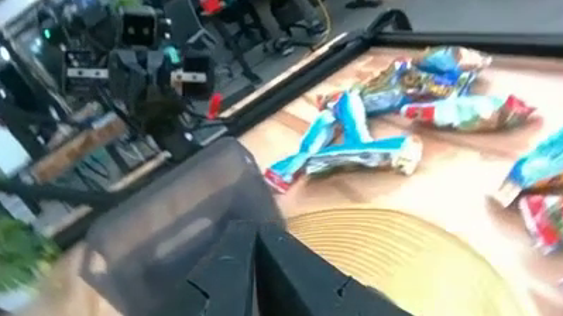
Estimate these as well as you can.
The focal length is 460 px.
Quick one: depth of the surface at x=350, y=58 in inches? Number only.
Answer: 31.3
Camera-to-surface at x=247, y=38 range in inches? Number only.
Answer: 187.3
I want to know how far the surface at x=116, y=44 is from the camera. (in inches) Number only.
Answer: 22.2
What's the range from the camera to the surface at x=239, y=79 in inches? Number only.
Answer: 186.2
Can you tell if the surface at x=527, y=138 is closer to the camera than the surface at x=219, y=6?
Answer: Yes
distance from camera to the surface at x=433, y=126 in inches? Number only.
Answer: 19.1
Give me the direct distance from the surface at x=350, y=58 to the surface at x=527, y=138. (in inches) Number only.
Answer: 17.0
